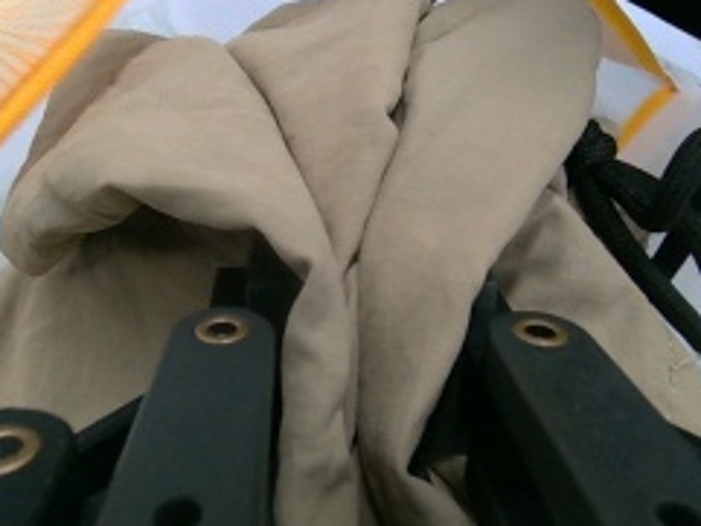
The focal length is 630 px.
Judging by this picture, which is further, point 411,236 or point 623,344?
point 623,344

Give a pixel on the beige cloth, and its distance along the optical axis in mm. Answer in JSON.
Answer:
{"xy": [370, 178], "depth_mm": 88}

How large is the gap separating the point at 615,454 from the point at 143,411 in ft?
0.14

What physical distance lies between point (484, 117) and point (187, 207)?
0.04m

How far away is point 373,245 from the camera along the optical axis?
0.08 m

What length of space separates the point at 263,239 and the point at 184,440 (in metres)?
0.03

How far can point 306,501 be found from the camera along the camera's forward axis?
2.81 inches

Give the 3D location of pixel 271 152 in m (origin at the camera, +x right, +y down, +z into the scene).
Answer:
(-0.011, -0.016, 0.088)

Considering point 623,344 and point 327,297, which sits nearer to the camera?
point 327,297

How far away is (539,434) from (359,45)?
0.07 meters

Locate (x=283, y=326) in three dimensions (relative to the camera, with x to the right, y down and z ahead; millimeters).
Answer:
(-9, 8, 80)

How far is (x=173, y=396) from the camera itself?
63mm

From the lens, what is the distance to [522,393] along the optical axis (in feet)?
0.22

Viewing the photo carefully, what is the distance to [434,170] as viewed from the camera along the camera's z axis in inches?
3.50

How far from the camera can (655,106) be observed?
0.867ft

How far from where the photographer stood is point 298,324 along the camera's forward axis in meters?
0.08

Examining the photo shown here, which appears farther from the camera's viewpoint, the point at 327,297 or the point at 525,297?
the point at 525,297

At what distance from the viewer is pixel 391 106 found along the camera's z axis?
0.09 m
